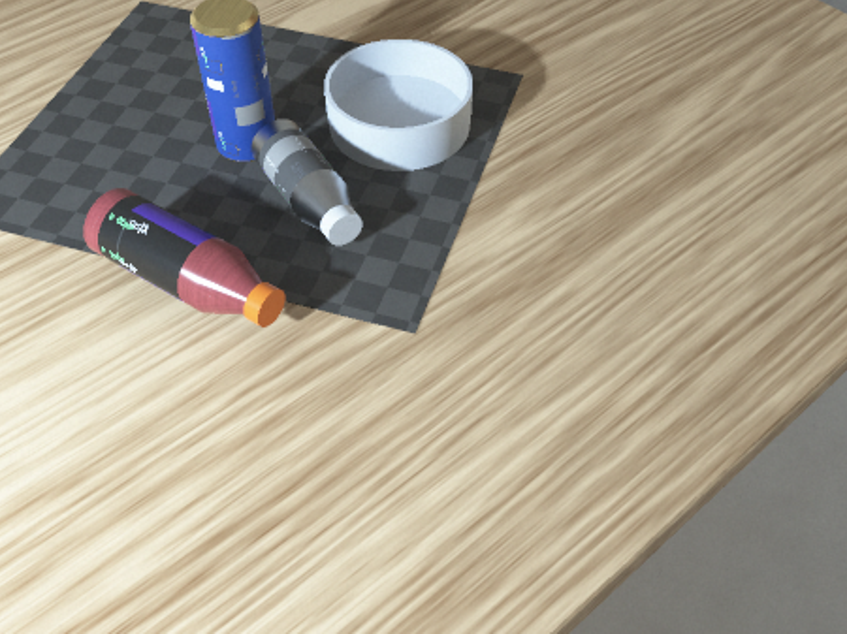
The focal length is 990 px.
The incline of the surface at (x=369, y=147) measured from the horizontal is 88 degrees.
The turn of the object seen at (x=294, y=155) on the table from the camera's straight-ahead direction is 31 degrees.
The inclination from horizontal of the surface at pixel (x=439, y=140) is 89 degrees.
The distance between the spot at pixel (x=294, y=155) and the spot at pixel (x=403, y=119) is 13 centimeters.
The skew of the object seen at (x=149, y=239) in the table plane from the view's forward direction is 56 degrees.
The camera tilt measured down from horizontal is 51 degrees.
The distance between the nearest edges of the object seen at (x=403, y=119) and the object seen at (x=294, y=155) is 3 centimeters.
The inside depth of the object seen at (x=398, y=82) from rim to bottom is 4 centimeters.
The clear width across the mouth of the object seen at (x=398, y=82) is 12 centimeters.
